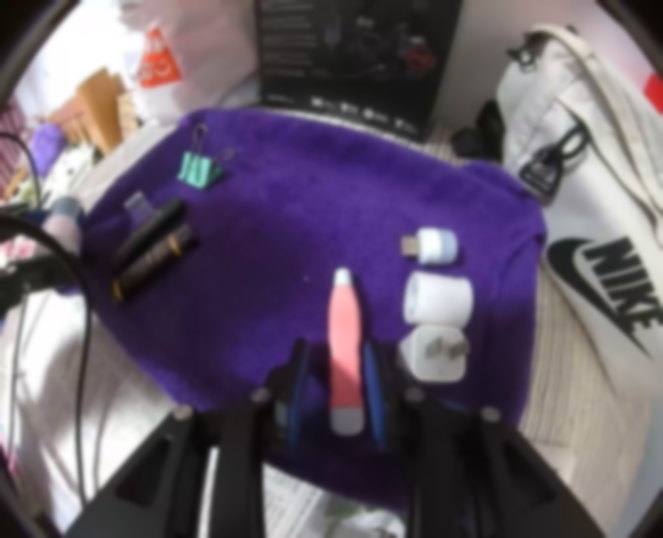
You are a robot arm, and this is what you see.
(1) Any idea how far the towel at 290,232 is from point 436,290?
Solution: Approx. 10.0 centimeters.
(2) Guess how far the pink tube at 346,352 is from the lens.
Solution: Approx. 12.1 centimeters.
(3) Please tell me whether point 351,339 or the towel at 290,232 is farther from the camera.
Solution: The towel at 290,232.
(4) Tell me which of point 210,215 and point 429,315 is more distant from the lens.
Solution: Point 210,215.
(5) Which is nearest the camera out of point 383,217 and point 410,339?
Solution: Point 410,339.
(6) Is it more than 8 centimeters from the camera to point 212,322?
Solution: Yes.
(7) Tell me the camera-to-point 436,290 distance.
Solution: Approx. 12.1 centimeters.
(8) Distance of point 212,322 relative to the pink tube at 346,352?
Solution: Approx. 8.0 centimeters.
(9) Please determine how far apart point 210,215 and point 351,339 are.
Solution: Approx. 13.8 centimeters.
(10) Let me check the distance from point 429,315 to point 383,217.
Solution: Approx. 8.4 centimeters.
